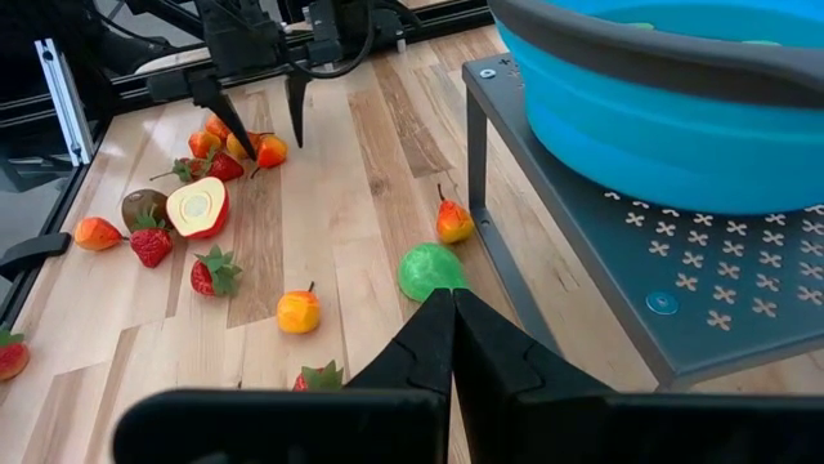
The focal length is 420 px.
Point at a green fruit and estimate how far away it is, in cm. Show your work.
Location: (430, 270)
Opposite edges: (398, 279), (458, 261)
Size in pixels = sqrt((458 - 398)**2 + (279 - 261)**2) = 63 px
True size ~ 4.8 cm
Depth = focal length * true size / size in pixels = 420 * 4.8 / 63 = 32.0 cm
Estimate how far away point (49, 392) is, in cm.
30.4
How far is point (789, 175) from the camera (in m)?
0.123
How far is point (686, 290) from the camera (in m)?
0.140
